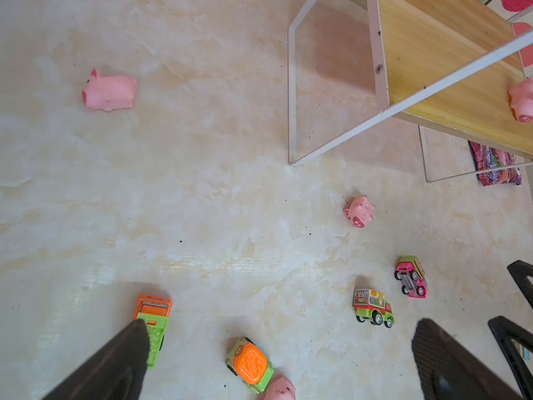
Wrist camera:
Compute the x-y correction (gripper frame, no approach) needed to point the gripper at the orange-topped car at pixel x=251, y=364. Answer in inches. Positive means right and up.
[-1.1, -6.6]
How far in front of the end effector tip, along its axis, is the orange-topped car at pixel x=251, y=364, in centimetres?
8.9
